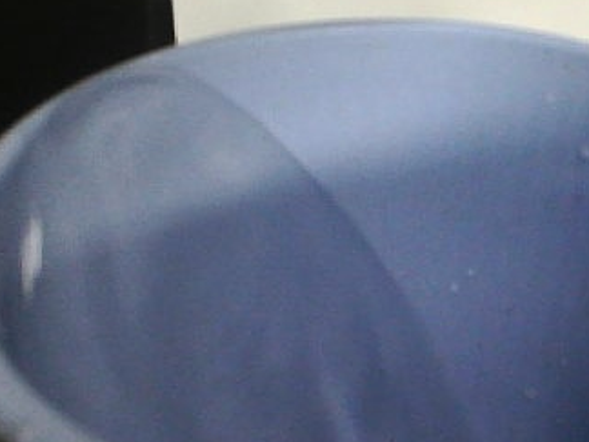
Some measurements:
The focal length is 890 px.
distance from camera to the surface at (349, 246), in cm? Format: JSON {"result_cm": 12.3}
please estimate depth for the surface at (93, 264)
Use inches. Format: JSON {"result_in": 4.0}
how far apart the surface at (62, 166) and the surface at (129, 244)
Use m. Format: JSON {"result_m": 0.013}
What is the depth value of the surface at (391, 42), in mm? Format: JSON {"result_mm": 112}
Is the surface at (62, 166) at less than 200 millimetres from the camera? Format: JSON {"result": true}
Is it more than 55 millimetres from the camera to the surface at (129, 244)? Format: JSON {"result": true}
